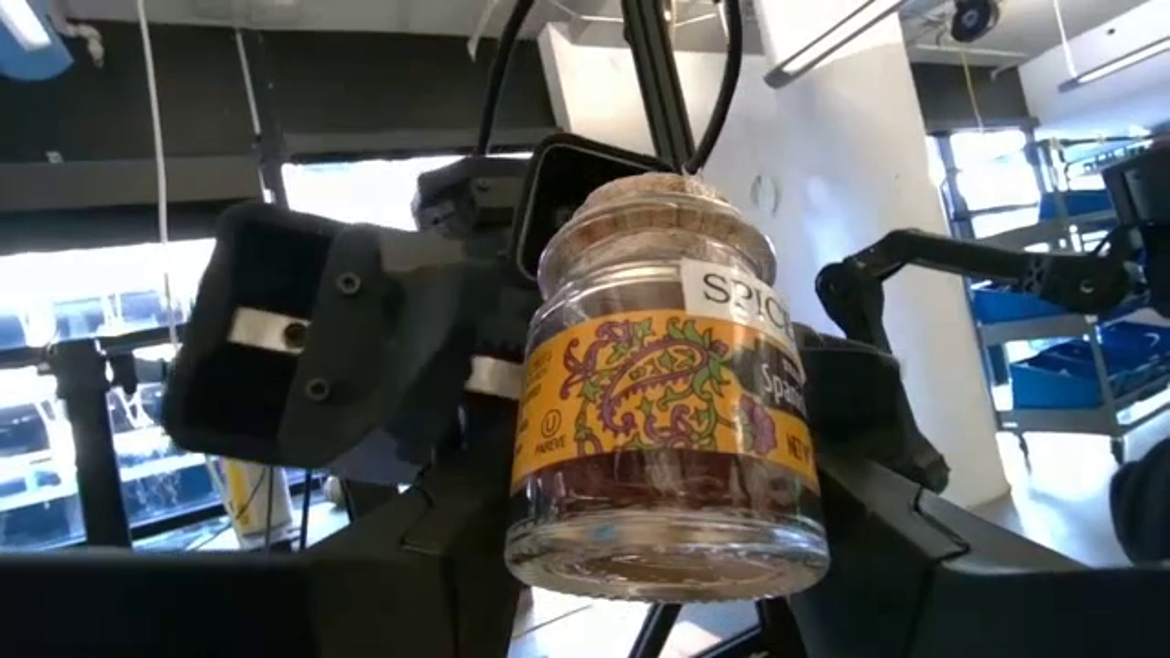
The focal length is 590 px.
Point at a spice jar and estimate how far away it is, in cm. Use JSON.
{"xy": [662, 386], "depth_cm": 7.3}
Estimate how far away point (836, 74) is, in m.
2.480
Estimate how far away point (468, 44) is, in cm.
255.6
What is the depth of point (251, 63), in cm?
227.3
